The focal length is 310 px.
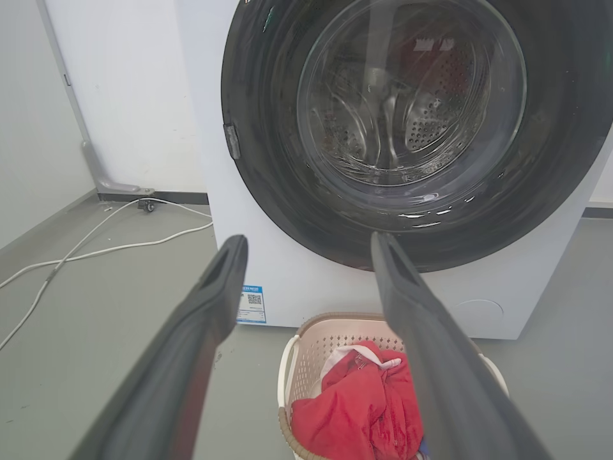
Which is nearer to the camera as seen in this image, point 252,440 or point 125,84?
point 252,440

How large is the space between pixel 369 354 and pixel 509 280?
0.951 feet

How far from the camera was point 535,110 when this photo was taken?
37.6 cm

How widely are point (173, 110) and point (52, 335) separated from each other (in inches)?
28.83

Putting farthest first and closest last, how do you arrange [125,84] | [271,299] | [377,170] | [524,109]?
[125,84] → [271,299] → [377,170] → [524,109]

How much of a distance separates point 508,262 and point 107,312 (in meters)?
0.895

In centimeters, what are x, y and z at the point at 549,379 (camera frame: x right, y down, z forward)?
(48.0, 29.8, 58.6)

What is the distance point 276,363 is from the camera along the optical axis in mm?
645

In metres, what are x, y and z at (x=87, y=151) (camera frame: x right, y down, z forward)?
(-0.786, -0.281, 1.139)

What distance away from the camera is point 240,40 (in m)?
0.371

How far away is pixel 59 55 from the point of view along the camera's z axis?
0.990 metres

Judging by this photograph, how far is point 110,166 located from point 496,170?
50.53 inches

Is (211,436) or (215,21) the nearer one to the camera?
(215,21)

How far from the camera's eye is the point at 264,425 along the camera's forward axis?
54.7cm

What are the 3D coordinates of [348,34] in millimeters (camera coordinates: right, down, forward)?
(53, -254, 395)

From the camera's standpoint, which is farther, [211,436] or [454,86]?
[211,436]

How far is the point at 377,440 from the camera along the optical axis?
421 mm

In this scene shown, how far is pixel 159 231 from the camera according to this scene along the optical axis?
109.5cm

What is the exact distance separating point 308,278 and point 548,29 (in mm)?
504

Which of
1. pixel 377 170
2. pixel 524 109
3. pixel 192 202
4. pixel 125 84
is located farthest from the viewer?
pixel 192 202

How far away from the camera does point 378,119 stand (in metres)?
0.472

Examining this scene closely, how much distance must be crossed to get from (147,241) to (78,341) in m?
0.392

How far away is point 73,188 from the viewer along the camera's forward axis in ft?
3.637
